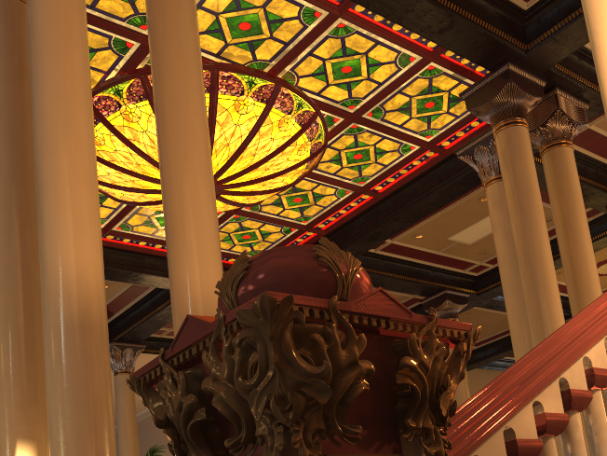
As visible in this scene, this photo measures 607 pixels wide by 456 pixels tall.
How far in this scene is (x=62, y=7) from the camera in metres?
5.51

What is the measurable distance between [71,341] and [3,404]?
3.01 ft

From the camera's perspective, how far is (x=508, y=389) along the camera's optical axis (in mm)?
1870

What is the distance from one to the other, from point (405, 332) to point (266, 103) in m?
7.68

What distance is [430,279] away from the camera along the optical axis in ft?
46.6

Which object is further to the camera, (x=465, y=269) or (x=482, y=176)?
(x=465, y=269)

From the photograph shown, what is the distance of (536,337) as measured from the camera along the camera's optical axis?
7.71 metres

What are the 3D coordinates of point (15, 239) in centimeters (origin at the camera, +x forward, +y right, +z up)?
(557, -186, -10)

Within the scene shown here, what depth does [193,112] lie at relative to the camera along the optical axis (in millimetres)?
5821

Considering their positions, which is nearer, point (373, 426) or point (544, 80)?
point (373, 426)

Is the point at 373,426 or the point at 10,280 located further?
the point at 10,280

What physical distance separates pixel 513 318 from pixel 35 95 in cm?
570

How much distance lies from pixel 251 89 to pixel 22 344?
4277mm

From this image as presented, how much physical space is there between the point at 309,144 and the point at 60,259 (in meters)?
5.24

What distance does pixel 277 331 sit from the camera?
1.23 metres

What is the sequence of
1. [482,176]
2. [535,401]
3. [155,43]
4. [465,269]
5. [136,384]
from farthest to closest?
[465,269] → [482,176] → [155,43] → [535,401] → [136,384]

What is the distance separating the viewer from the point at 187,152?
5664mm

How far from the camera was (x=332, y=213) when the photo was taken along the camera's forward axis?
11.8 metres

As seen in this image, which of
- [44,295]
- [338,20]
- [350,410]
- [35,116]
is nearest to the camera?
[350,410]

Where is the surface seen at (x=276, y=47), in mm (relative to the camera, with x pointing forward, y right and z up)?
(8523, -265, 1701)

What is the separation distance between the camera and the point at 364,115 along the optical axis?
9732 mm

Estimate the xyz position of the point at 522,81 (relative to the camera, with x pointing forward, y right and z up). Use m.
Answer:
(8.67, 2.23, 1.48)

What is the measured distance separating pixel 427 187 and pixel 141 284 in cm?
461
